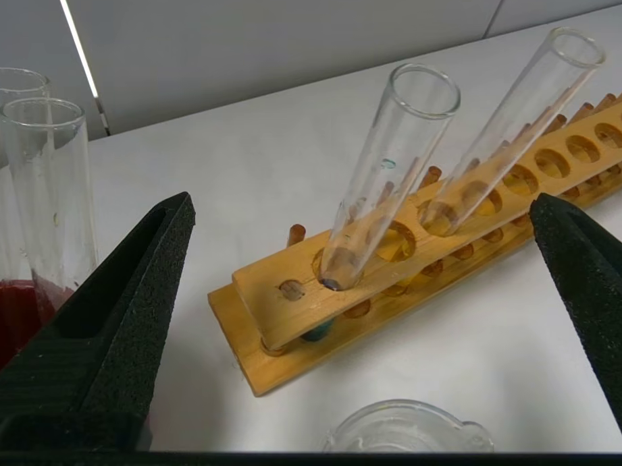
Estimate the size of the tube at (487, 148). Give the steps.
Physical size ≈ 10.1 cm
Edge pixels: (422, 225), (586, 36)
Apparent size = sqrt((586 - 422)^2 + (225 - 36)^2) = 250 px
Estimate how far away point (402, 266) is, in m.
0.197
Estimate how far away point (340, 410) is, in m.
0.239
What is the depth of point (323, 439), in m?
0.228
